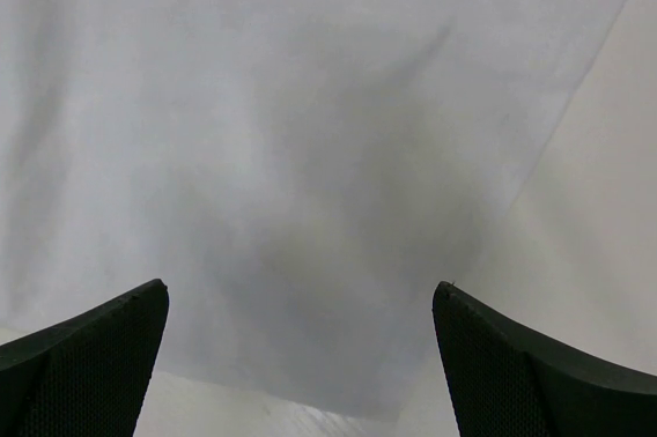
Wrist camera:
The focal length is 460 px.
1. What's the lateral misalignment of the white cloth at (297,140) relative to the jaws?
Around 2 millimeters to the left.
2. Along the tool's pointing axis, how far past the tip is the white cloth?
Something like 65 millimeters.
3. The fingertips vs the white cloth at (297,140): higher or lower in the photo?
In the photo, the fingertips appear lower than the white cloth at (297,140).
